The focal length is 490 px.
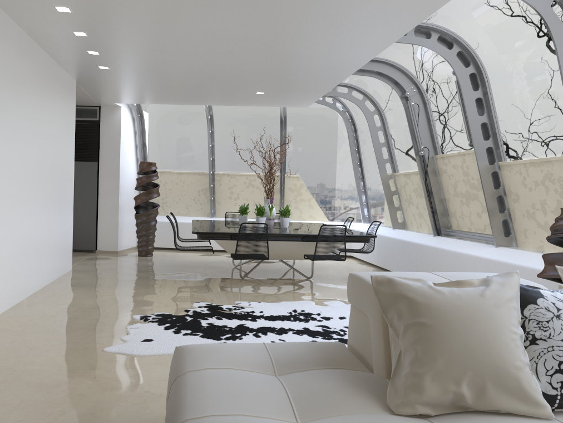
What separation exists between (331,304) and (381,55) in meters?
3.53

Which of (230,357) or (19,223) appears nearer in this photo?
(230,357)

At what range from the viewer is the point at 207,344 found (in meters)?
2.46

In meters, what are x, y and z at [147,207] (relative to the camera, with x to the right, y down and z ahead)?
(-2.65, -0.09, 9.77)

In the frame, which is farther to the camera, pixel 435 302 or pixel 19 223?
pixel 19 223

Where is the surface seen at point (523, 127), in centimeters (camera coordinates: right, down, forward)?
(263, -91, 535)

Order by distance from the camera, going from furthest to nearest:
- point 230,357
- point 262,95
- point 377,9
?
point 262,95, point 377,9, point 230,357

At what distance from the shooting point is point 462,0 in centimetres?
491

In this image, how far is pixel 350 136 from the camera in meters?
10.2

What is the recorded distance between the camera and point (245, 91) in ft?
25.8

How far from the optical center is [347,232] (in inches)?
283

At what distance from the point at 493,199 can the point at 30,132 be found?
213 inches

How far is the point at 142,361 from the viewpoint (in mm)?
3599

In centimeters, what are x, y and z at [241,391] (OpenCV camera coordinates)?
(-15, 68, 188)

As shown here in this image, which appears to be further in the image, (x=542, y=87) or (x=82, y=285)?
(x=82, y=285)

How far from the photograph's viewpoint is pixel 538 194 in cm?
530

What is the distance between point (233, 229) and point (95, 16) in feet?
10.6

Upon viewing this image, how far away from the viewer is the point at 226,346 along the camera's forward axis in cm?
240

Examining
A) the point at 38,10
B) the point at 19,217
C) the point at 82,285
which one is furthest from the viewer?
the point at 82,285

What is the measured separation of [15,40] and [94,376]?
361 centimetres

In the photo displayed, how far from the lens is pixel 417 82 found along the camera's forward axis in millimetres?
7140

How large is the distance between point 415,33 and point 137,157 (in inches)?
270

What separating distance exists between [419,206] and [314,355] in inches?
248
